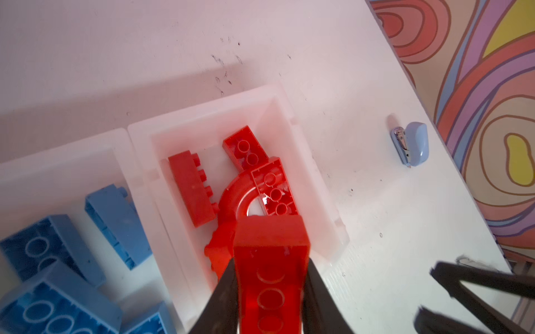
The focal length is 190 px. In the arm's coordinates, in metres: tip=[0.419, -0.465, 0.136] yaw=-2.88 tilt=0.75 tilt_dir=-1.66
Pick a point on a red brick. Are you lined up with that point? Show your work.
Red brick: at (269, 240)
Going straight down, the gripper lands at: (267, 272)
Error right in the image ≈ -0.006 m
Error up in the image ≈ 0.017 m
Image right, in the arm's axes = (cos(yaw), sin(yaw)) = (cos(-2.88), sin(-2.88)) = (-0.966, -0.259)
Image up, in the arm's axes = (-sin(yaw), cos(yaw)) = (0.259, -0.966)
Move = error right · image right + error up · image up = -0.006 · (-0.966, -0.259) + 0.017 · (0.259, -0.966) = (0.010, -0.015) m
Goal = tip + move = (0.419, -0.465) + (0.010, -0.015) = (0.429, -0.480) m
Length of the move = √(0.010² + (-0.015)²) = 0.018 m
Lined up (within 0.02 m)? 0.018 < 0.02, so yes
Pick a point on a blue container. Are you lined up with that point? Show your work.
Blue container: at (58, 150)
Going straight down, the gripper lands at: (267, 272)
Error right in the image ≈ -0.116 m
Error up in the image ≈ 0.061 m
Image right, in the arm's axes = (cos(yaw), sin(yaw)) = (cos(-2.88), sin(-2.88)) = (-0.966, -0.259)
Image up, in the arm's axes = (-sin(yaw), cos(yaw)) = (0.259, -0.966)
Move = error right · image right + error up · image up = -0.116 · (-0.966, -0.259) + 0.061 · (0.259, -0.966) = (0.128, -0.029) m
Goal = tip + move = (0.419, -0.465) + (0.128, -0.029) = (0.547, -0.494) m
Length of the move = √(0.128² + (-0.029)²) = 0.131 m
Lined up (within 0.02 m)? 0.131 ≥ 0.02, so no
